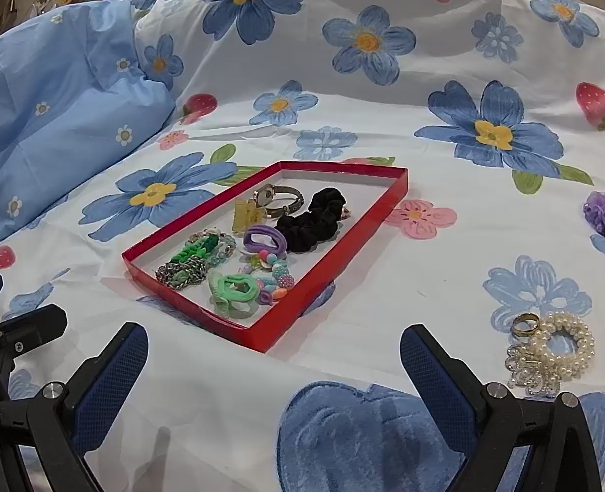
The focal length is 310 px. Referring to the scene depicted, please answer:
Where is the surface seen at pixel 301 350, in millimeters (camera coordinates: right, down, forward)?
(0, 68, 194)

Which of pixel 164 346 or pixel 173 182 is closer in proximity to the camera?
pixel 164 346

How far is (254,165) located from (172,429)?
0.438 metres

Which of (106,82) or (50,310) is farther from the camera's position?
(106,82)

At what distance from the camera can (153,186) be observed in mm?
492

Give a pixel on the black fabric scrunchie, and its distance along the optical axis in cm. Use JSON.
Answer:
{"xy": [309, 219], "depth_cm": 31.7}

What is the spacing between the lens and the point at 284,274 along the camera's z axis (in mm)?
255

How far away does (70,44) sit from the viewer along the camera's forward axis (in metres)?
0.560

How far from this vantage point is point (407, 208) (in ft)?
1.090

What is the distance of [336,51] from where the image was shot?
517mm

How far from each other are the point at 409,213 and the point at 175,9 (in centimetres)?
78.8

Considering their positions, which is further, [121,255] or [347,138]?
[347,138]

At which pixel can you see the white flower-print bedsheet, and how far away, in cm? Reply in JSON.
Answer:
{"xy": [365, 128], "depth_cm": 51.2}

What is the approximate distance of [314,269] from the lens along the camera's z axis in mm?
223

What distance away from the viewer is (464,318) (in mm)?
197

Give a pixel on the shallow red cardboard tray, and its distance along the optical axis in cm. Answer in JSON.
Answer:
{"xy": [322, 272], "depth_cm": 23.2}

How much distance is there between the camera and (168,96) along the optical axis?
69.7 centimetres

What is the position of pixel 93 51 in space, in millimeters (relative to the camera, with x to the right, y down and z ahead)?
(-601, -576, 613)

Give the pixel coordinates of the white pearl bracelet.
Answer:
(564,347)

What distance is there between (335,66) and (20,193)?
0.700 m

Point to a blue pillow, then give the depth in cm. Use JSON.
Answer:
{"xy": [40, 94], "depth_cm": 52.5}

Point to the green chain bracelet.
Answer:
(192, 254)

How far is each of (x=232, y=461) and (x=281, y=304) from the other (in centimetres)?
10.4
